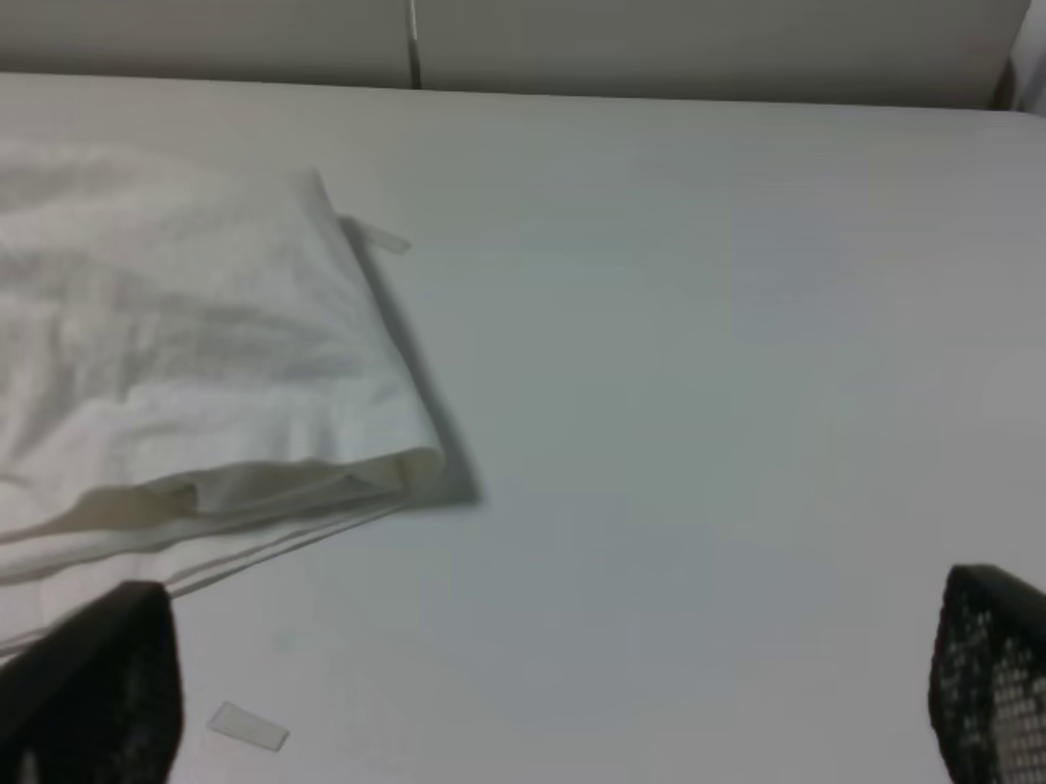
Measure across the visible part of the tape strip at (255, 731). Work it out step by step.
Real size ≈ 2.6 cm
Endpoints: (216, 713), (281, 744)
Size in the image = sqrt((281 - 216)^2 + (744 - 713)^2) = 72 px
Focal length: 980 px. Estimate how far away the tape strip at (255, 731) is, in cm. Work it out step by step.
Depth = focal length * real size / size in the image = 980 * 2.6 / 72 = 35.4 cm
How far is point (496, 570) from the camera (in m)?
0.385
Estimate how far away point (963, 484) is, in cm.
41.8
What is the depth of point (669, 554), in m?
0.391
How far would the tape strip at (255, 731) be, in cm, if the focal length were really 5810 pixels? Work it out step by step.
Depth = focal length * real size / size in the image = 5810 * 2.6 / 72 = 209.8 cm
